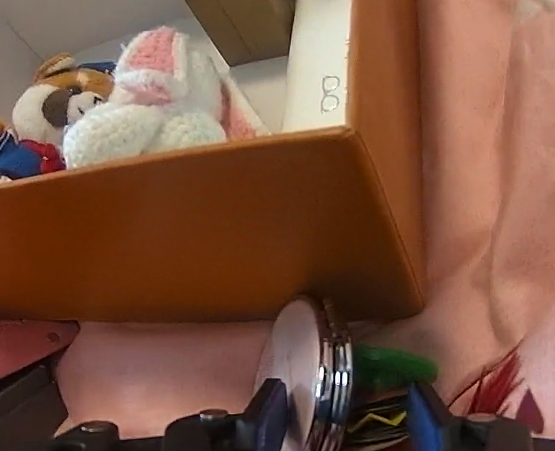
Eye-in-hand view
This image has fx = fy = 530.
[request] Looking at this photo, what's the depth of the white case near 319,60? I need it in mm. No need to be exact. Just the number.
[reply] 242
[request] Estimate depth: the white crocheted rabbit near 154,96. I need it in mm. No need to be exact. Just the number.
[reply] 203
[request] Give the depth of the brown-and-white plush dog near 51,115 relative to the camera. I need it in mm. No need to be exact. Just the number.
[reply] 249
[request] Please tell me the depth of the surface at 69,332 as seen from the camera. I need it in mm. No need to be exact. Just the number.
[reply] 270
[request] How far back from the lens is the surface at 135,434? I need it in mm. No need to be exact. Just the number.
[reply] 215
